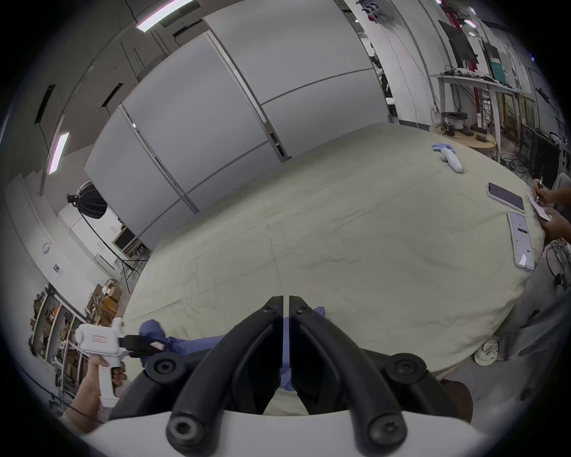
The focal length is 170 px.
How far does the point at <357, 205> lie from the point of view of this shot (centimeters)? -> 46.4 centimeters
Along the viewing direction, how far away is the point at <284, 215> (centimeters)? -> 59.5 centimeters
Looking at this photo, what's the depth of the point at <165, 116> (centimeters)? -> 100.3 centimeters
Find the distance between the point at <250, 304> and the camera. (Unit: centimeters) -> 38.9 centimeters
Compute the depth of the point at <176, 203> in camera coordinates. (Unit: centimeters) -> 148.3 centimeters
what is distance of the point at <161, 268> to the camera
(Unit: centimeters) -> 78.8 centimeters
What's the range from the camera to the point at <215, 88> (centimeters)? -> 97.7 centimeters
